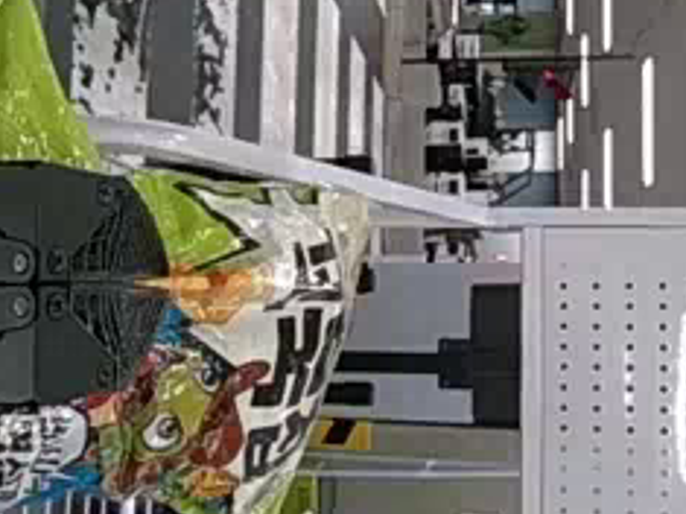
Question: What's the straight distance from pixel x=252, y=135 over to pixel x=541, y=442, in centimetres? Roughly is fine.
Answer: 290

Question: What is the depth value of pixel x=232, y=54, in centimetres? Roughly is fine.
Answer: 299

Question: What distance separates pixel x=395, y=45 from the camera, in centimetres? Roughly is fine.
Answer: 662

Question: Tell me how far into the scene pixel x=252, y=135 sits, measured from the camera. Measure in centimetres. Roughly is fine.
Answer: 321

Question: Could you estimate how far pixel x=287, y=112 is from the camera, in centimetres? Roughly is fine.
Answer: 371

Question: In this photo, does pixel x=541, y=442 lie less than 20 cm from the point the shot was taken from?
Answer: No.

